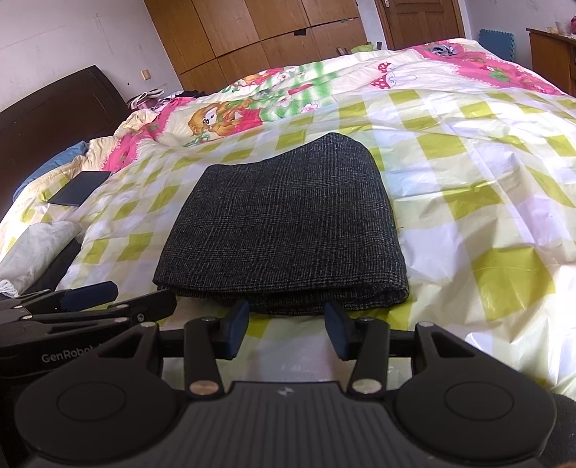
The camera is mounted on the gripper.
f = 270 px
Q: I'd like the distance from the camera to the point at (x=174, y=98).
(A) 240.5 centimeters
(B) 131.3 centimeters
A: (B) 131.3 centimeters
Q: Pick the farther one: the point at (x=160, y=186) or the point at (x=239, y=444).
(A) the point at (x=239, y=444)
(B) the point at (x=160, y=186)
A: (B) the point at (x=160, y=186)
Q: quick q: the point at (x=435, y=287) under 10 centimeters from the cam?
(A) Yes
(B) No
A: (B) No
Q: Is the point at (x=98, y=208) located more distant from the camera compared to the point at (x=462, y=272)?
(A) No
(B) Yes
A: (B) Yes
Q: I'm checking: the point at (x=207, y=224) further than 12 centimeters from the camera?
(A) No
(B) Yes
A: (B) Yes
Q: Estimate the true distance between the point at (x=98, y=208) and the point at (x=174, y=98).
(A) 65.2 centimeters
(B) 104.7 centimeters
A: (B) 104.7 centimeters
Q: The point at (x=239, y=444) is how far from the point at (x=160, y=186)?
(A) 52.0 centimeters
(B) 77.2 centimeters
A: (A) 52.0 centimeters
